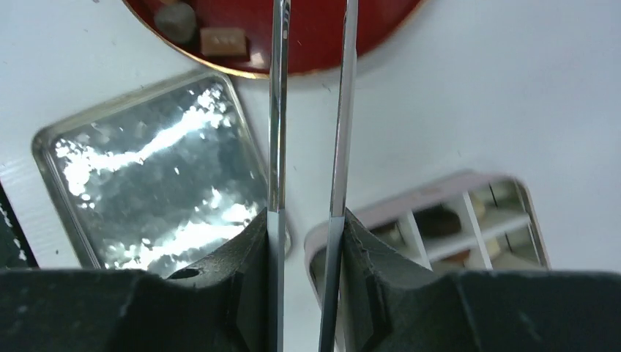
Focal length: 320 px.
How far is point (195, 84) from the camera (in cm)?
27.8
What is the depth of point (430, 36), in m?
0.28
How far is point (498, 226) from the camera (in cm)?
24.8
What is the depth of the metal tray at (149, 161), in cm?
29.1
